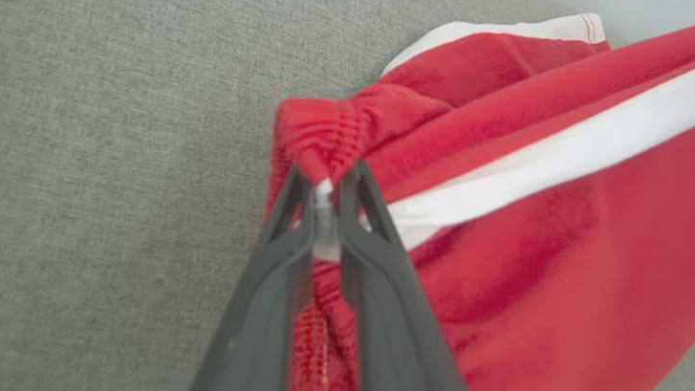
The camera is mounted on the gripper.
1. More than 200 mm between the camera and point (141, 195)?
nope
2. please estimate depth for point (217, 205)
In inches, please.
Seen from the camera, point (217, 205) lies at a depth of 5.3 in.
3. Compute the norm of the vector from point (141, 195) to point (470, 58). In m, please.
The distance from point (141, 195) to point (470, 58) is 0.138 m.
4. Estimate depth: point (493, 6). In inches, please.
The distance between the lens and point (493, 6) is 10.0 in.
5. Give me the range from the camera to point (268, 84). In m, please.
Relative to the camera, point (268, 84) sits at a depth of 0.153 m.
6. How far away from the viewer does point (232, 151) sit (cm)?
In camera coordinates, point (232, 151) has a depth of 14.0 cm.
